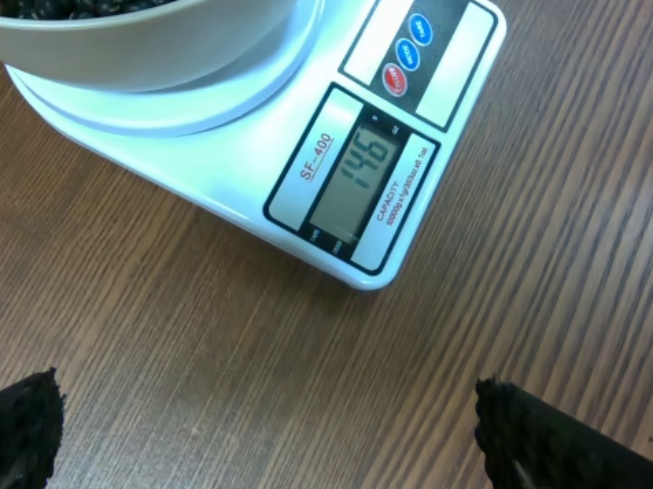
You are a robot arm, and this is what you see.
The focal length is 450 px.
Estimate how much forward motion is left before the fingertips draw even with the display.
[A] 211 mm [B] 115 mm
Answer: B
Determine, in the wrist camera frame, whether the TCP must shift up or down to point straight at the display.
[A] up [B] down
Answer: A
Which side of the fingers is the white bowl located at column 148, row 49 on, and how far over?
[A] 34 mm left [B] 34 mm right
Answer: A
To point directly at the white bowl, which way does the arm need to shift in the wrist camera view, upward or downward?
[A] up [B] down
Answer: A
Would a move to the left bring the gripper in line with the display?
[A] Yes [B] No
Answer: B
Fingertips: closer than 180 mm to the scale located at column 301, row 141?
[A] Yes [B] No
Answer: A
